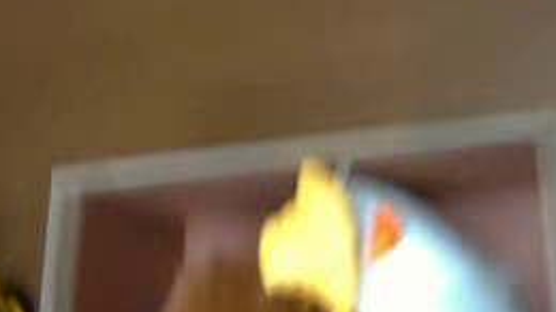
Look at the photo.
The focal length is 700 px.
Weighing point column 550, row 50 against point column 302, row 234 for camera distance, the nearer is point column 302, row 234.
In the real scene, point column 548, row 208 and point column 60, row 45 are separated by 303mm, point to point.
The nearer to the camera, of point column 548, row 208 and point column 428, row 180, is point column 548, row 208.
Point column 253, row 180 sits 250mm from the camera.
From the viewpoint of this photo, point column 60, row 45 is 406mm away.
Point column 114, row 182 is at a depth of 261mm.
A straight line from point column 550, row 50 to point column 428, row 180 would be 91mm long.
